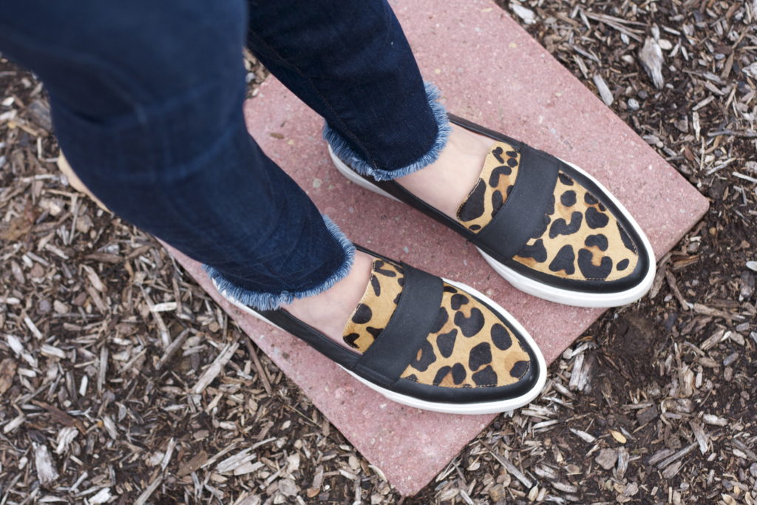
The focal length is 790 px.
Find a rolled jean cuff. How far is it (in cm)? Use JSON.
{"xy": [286, 293], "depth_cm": 50.0}
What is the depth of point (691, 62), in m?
0.661
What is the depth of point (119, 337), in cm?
64.5
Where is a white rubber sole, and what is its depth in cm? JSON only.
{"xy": [452, 406], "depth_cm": 58.1}
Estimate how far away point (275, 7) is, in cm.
40.6
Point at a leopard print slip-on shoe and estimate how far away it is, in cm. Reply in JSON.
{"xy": [430, 344], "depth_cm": 56.4}
